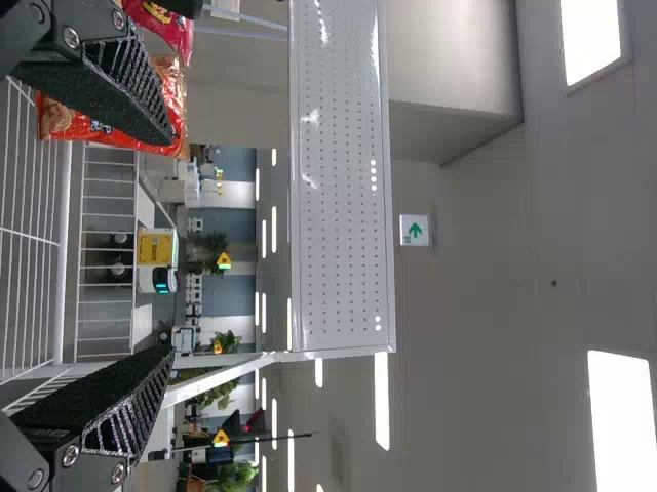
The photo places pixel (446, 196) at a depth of 2.8 metres.
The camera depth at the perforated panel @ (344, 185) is 0.7 metres.
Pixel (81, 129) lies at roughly 0.5 metres from the camera.
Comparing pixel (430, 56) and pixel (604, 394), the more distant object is pixel (430, 56).
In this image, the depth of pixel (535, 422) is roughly 1.9 metres.
